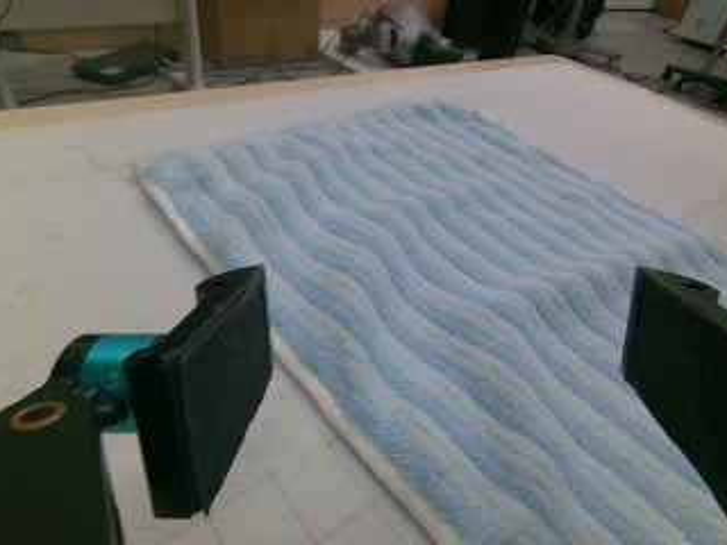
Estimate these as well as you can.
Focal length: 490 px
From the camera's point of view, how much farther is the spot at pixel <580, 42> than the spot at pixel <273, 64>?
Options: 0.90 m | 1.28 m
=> 0.90 m
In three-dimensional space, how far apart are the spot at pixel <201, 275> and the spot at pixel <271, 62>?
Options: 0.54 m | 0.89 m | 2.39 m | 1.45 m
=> 2.39 m
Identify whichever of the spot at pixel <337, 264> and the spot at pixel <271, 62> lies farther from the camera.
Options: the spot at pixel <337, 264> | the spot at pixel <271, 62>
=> the spot at pixel <271, 62>
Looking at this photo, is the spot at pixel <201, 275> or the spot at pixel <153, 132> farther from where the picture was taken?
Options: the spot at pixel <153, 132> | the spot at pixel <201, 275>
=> the spot at pixel <153, 132>
